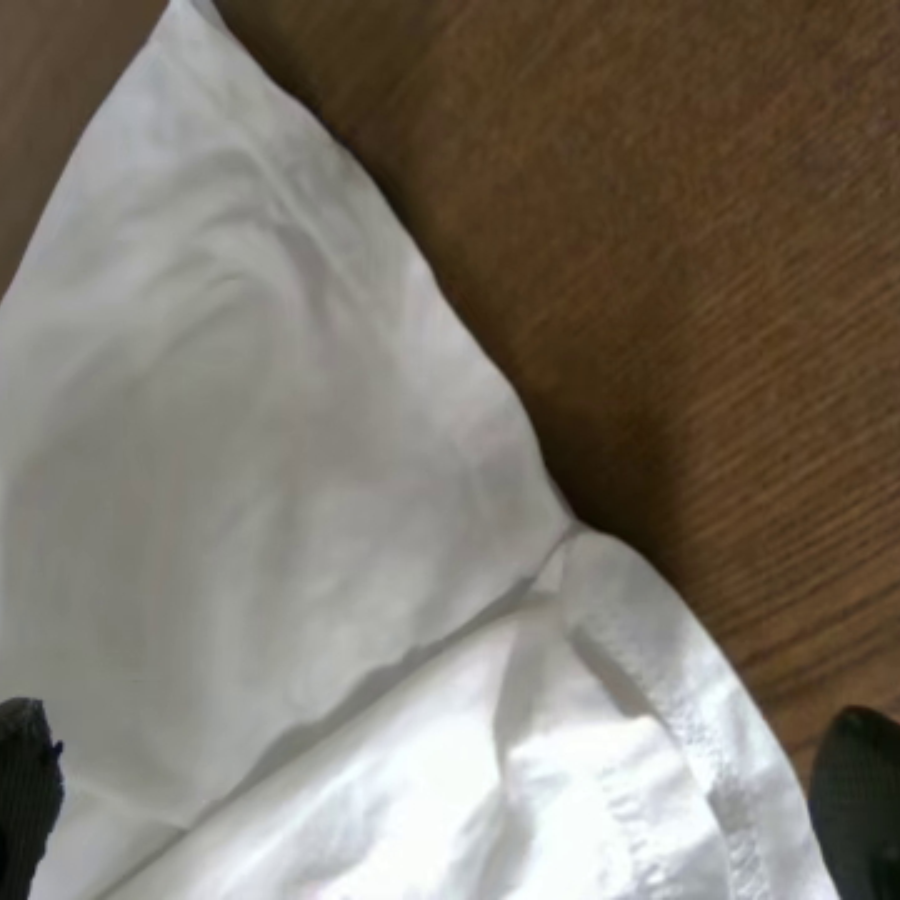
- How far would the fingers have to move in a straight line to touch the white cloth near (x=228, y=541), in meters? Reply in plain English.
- The white cloth near (x=228, y=541) lies roughly 0.144 m from the fingertips.
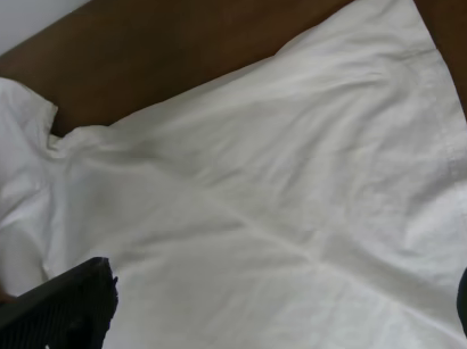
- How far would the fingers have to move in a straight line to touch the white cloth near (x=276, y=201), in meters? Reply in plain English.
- The white cloth near (x=276, y=201) lies roughly 0.246 m from the fingertips.
